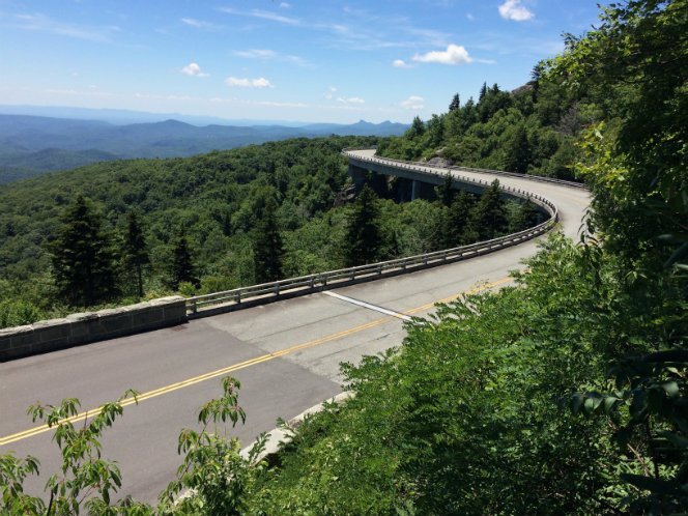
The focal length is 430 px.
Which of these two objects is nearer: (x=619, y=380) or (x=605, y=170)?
(x=619, y=380)

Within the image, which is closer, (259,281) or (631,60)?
(631,60)

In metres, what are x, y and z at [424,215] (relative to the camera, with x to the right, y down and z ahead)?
(12.61, -6.75, 67.44)

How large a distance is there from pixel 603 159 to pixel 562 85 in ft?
4.94

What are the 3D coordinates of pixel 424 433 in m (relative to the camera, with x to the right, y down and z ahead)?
(0.95, 2.09, 5.11)

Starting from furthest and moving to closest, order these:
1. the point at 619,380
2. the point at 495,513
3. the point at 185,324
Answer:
the point at 185,324 > the point at 495,513 > the point at 619,380

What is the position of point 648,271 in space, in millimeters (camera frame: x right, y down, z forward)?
(2801, 129, 3957)

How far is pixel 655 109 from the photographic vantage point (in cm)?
514

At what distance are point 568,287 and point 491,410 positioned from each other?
8.50ft

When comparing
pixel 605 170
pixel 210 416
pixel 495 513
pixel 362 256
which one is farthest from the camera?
pixel 362 256

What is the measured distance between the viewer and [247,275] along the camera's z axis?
202 feet

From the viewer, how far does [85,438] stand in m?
3.32

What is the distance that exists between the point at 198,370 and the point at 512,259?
20.8m

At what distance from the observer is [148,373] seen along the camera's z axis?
436 inches

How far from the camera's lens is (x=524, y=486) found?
150 inches

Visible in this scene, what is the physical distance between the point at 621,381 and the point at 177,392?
10.3 metres

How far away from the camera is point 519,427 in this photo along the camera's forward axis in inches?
155

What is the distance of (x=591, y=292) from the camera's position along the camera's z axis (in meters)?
4.96

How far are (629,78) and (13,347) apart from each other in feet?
48.1

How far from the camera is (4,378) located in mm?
10461

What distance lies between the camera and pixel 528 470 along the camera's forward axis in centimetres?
390

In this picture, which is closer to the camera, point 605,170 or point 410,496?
point 410,496

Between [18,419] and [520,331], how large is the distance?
10150 mm
